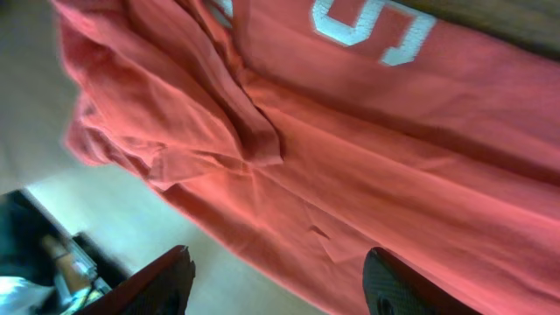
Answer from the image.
Measure the sideways offset of the orange cloth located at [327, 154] from the jaws. Give it in cm. right by 2.6 cm
Find the gripper-frame vertical offset from the pointing axis to the orange cloth. Give it in cm. up by 1.1 cm
I need the approach-axis distance from the fingertips to the orange cloth. Give it in cm. 6.3 cm
